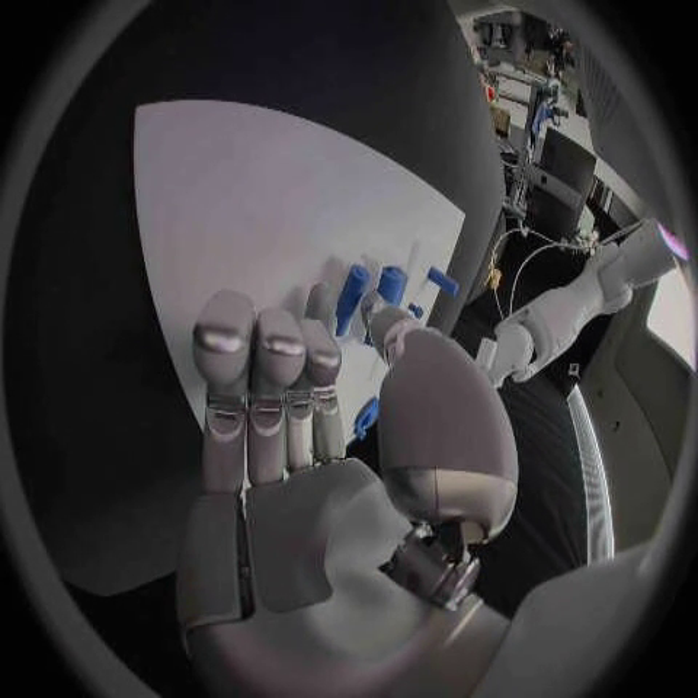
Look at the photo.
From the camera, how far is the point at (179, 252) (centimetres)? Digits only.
6.7

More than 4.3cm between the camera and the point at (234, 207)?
Yep

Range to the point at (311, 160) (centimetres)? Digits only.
8.8

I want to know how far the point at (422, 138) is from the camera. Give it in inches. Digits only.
5.2

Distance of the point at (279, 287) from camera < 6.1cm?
Nope

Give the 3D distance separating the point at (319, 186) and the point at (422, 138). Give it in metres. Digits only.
0.120

